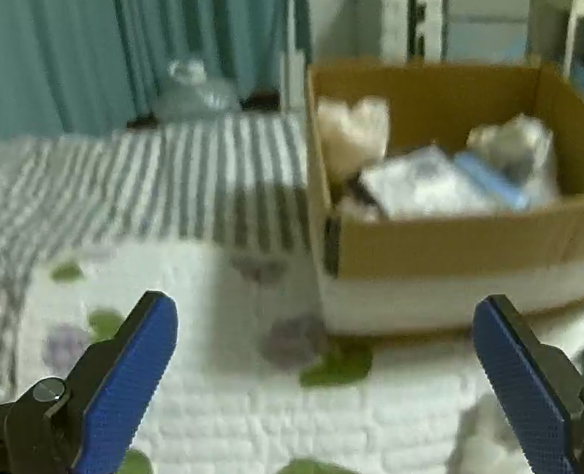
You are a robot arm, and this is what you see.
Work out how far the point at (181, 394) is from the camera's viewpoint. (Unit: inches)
About 10 in.
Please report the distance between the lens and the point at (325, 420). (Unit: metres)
It's roughly 0.24 m from the lens.
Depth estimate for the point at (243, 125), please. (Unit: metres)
That's 0.48 m.
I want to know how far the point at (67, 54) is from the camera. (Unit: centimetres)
That's 137 cm.
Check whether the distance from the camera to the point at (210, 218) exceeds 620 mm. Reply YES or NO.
NO
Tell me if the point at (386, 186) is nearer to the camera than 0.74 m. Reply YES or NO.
YES
